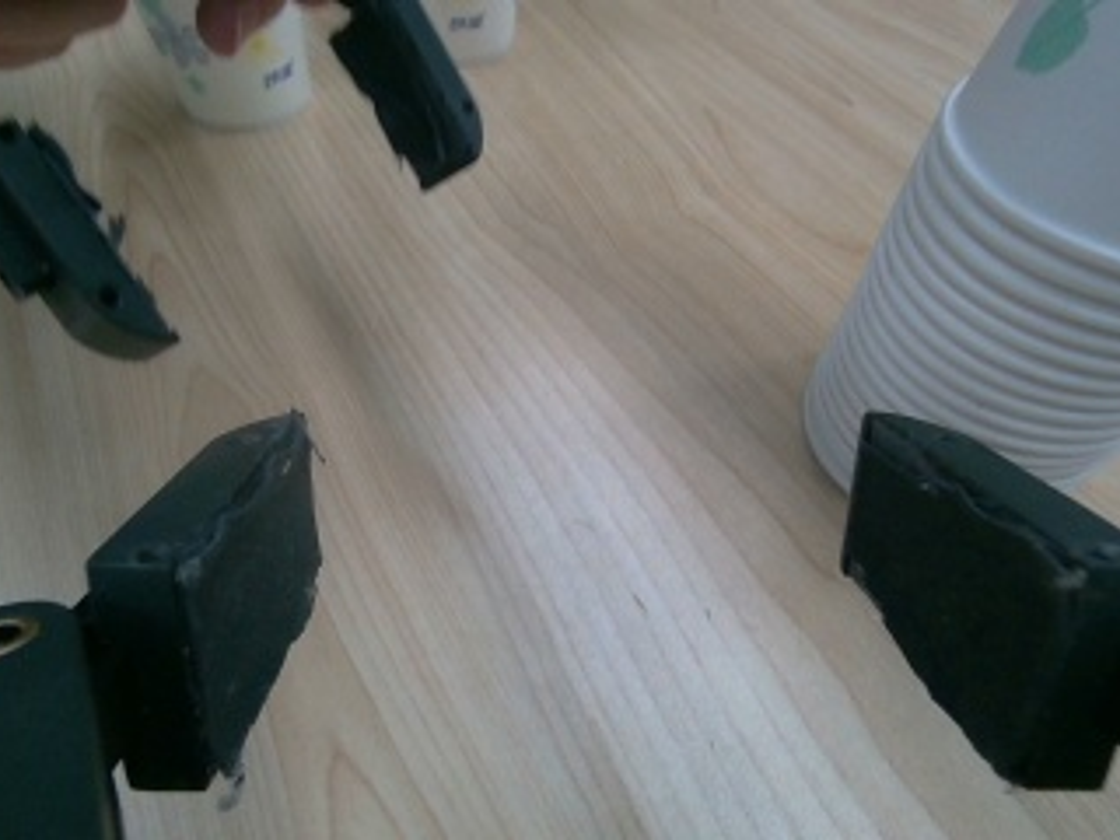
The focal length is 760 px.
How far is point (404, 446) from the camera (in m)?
0.219
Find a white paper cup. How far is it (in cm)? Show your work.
Location: (246, 89)
Opposite edges: (166, 64), (306, 64)
Apparent span = 306 - 166 = 140 px
Physical span: about 5.2 cm
Depth = focal length * physical span / apparent span = 760 * 5.2 / 140 = 28.2 cm
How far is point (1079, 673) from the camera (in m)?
0.067
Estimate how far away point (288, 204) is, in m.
0.283
